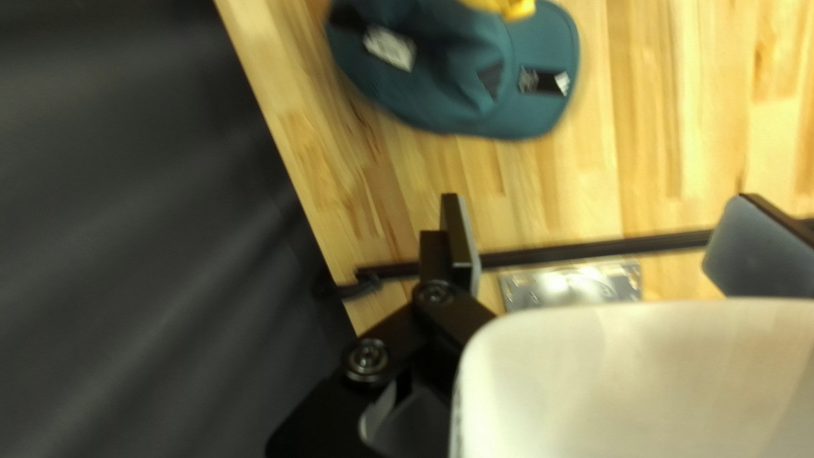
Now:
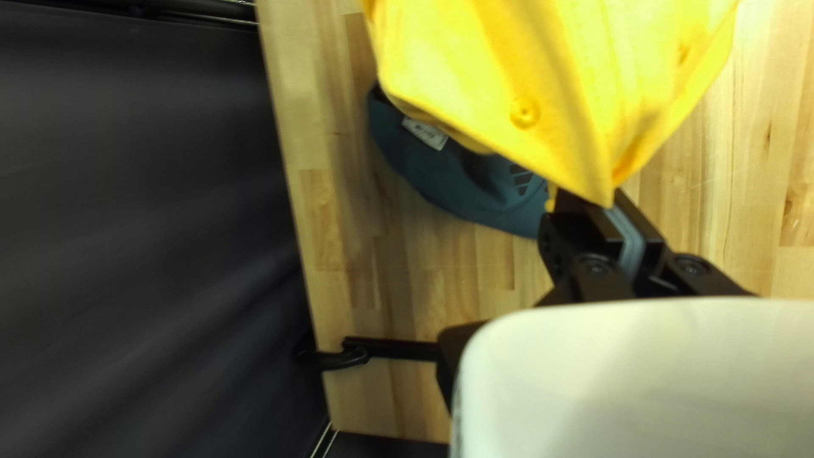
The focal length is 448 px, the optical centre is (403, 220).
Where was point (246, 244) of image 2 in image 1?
[245, 197]
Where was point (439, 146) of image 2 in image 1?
[408, 67]
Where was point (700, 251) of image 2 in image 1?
[675, 121]
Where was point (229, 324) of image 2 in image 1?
[246, 273]
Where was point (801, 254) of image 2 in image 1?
[774, 107]
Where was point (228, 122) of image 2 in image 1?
[196, 80]
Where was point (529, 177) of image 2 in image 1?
[498, 79]
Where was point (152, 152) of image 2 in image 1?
[130, 124]
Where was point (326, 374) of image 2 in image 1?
[346, 302]
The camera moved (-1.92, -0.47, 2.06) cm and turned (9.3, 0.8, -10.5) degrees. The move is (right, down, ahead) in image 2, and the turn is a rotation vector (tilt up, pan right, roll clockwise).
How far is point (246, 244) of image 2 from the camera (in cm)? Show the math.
In image 1: (245, 197)
Lens distortion: small
Without the rotation = (245, 197) rotated by (-9.3, -0.8, 10.5) degrees = (238, 240)
Parallax in x = 238 − 246 = -8 px, too small to triangulate
Depth ≈ 64.4 cm
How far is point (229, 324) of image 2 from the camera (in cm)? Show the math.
In image 1: (246, 273)
Lens distortion: small
Without the rotation = (246, 273) rotated by (-9.3, -0.8, 10.5) degrees = (220, 317)
Parallax in x = 220 − 229 = -9 px, too small to triangulate
Depth ≈ 62.3 cm
